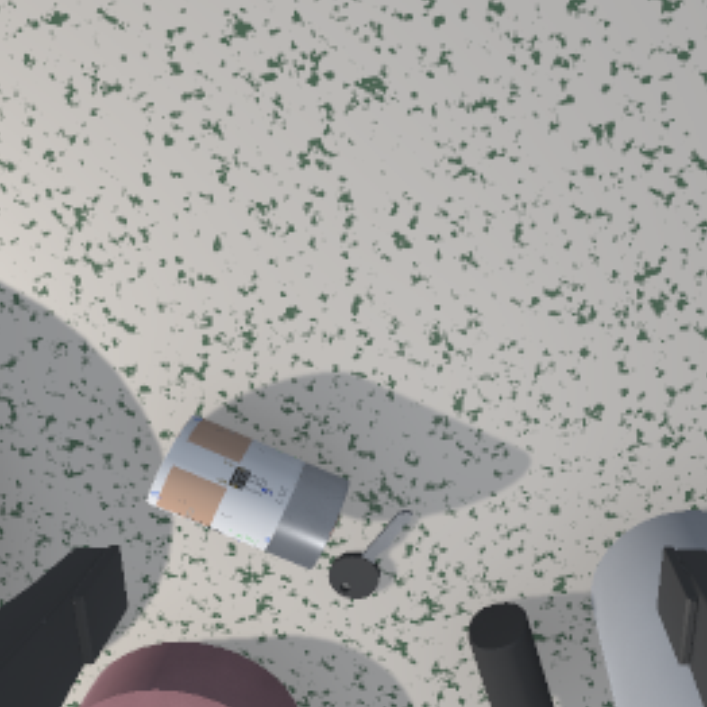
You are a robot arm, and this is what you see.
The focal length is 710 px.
From the viewpoint of this photo, the charger located at <511, 673> is 265mm away.
The up/down move of the end effector in its own frame that lines it up with the roll of tape located at <190, 689> is 131mm down.
Centering the tool tip on the battery located at <249, 492> calls for a sideways translation of 56mm to the left.
The approach-axis offset between the TCP and the roll of tape located at <190, 689> is 102mm.
Your fingertips get to the mug located at <651, 665> if you move the hand 74mm to the right, 81mm down and 60mm forward.
Centering the tool tip on the roll of tape located at <190, 689> calls for a sideways translation of 89mm to the left.
